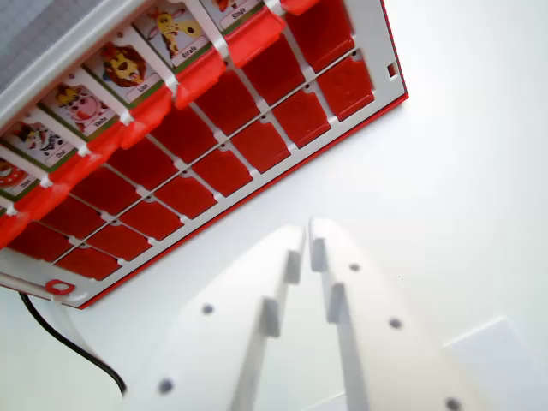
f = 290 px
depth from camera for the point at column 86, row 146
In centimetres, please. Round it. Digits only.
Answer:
16
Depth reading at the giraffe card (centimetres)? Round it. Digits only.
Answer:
14
